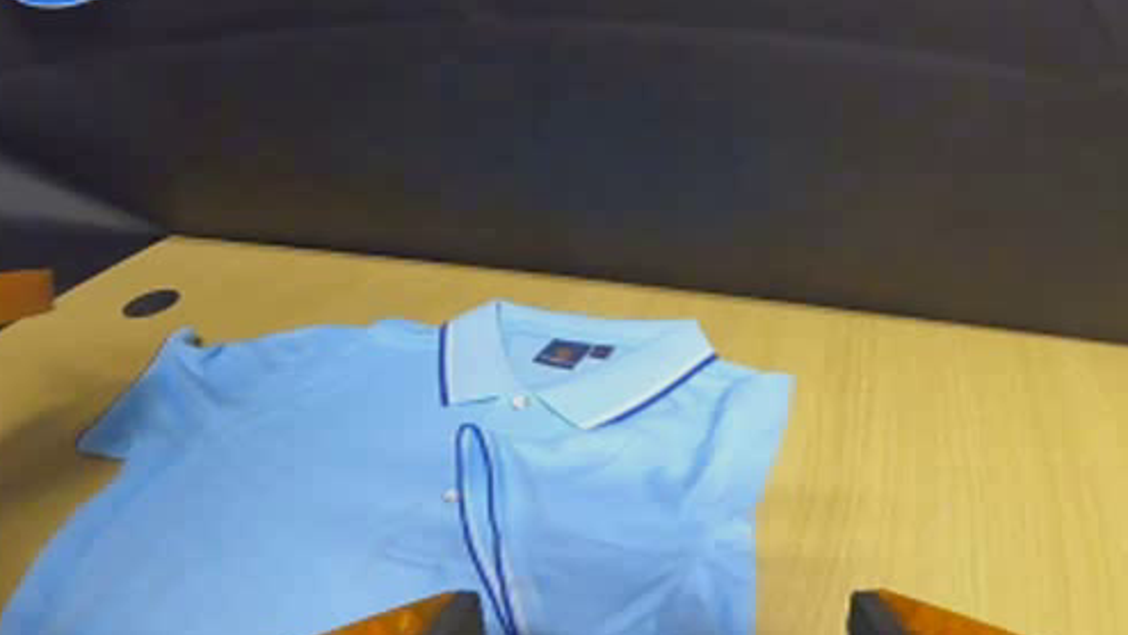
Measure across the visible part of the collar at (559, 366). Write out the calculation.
Actual size ≈ 16.3 cm
Opposite edges: (439, 355), (687, 379)
Size in pixels = sqrt((687 - 439)^2 + (379 - 355)^2) = 249 px
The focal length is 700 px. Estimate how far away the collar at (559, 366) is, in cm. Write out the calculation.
Depth = focal length * actual size / size in pixels = 700 * 16.3 / 249 = 45.8 cm
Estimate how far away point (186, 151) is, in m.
0.52
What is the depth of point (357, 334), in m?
0.46
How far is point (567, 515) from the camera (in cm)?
32.8
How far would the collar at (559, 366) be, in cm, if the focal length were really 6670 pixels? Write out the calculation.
Depth = focal length * actual size / size in pixels = 6670 * 16.3 / 249 = 436.6 cm
